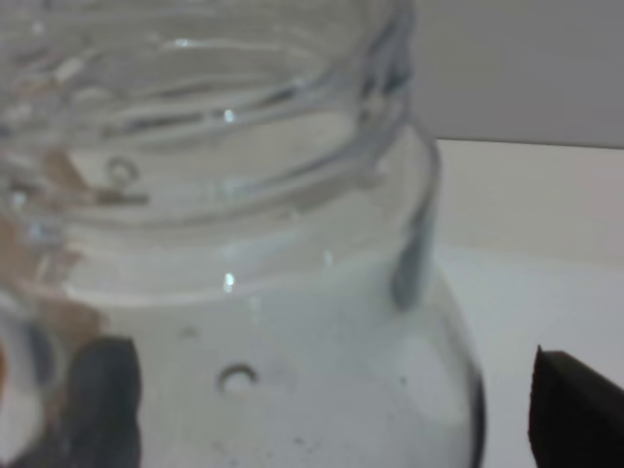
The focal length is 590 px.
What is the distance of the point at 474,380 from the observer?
0.28 m

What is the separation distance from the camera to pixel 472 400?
0.879ft

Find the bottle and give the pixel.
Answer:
[274,293]

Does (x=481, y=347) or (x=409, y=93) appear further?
(x=409, y=93)

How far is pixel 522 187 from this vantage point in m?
0.39

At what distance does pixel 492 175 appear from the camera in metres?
0.40

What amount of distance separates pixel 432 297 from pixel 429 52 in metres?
0.18

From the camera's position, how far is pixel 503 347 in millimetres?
290

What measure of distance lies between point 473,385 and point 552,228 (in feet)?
0.43

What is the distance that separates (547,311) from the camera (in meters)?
0.31

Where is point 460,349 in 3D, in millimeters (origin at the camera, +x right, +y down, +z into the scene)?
(71, 56, 289)

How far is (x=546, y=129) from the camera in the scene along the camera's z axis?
1.330 feet

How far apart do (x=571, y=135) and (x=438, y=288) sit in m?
0.16

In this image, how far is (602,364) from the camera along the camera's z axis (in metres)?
0.28

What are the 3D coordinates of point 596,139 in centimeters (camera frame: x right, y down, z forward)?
(18.7, -6.3, 39.9)

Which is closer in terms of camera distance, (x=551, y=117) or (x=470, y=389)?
(x=470, y=389)

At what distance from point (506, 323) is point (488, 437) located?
0.07m
